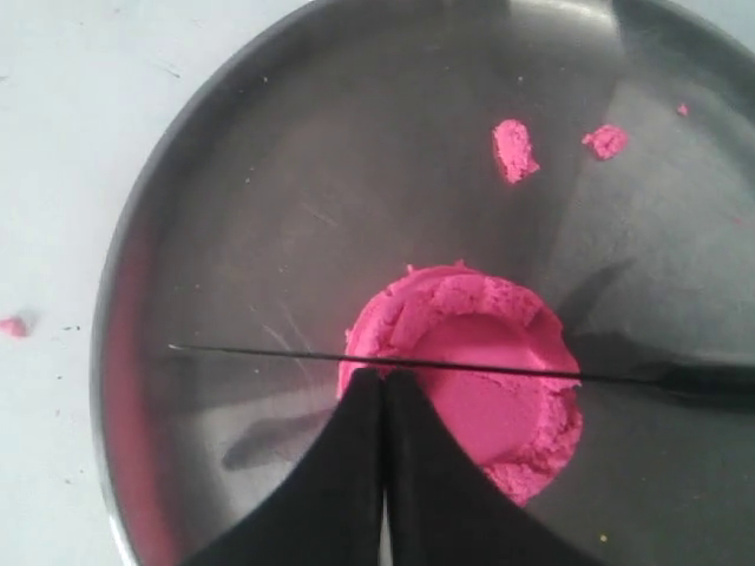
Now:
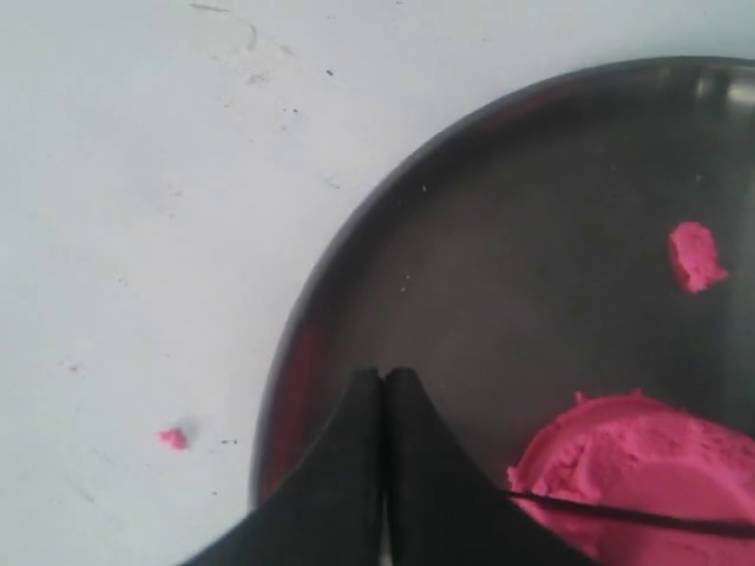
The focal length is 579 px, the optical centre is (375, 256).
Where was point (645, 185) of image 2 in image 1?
[475, 85]
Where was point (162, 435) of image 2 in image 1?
[2, 325]
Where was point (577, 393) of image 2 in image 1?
[408, 265]
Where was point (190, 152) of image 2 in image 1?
[20, 37]
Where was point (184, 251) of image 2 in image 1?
[16, 141]
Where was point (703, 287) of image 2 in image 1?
[518, 177]
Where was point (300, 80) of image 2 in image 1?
out of view
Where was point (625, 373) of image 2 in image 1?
[448, 252]
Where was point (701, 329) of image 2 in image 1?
[513, 213]
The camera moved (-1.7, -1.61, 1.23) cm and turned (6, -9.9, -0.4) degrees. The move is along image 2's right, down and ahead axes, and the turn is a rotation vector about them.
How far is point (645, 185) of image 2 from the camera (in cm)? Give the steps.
In image 1: (475, 85)
Lens distortion: small
Corrected for the turn = (475, 85) rotated by (-6, 9.9, 0.4) degrees = (579, 144)
Shift in x = 579 - 645 = -66 px
Pixels from centre = 579 - 375 = 204 px
Depth = (focal length * move right - pixels from centre * move ahead) / shift = (579 * (-1.7) - 204 * 1.23) / (-66) = (-984.3 - 250.92) / (-66) = -1235.22 / (-66) = 18.7 cm
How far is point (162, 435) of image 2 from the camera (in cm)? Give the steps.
In image 1: (2, 325)
Lens distortion: small
Corrected for the turn = (2, 325) rotated by (-6, 9.9, 0.4) degrees = (125, 377)
Shift in y = 377 - 435 = -58 px
Pixels from centre = 377 - 256 = 121 px
Depth = (focal length * move down - pixels from centre * move ahead) / shift = (579 * (-1.61) - 121 * 1.23) / (-58) = (-932.19 - 148.83) / (-58) = -1081.02 / (-58) = 18.6 cm
